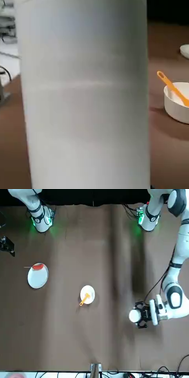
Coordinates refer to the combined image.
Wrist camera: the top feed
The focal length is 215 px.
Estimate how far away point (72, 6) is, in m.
0.08
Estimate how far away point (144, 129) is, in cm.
9.9
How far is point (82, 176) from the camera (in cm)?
8.6
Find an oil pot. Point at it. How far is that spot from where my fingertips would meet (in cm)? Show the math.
Where the fingertips would meet: at (100, 178), depth ~ 15.6 cm
Oil pot: at (85, 106), depth ~ 8.2 cm
Forward = object depth - fingertip depth = 8.2 - 15.6 = -7.4 cm
Right of the fingertips ~ -0.1 cm
Down from the fingertips ~ -5.1 cm
Total distance = sqrt(forward**2 + right**2 + down**2) = sqrt((-7.4)**2 + (-0.1)**2 + (-5.1)**2) = 9.0 cm
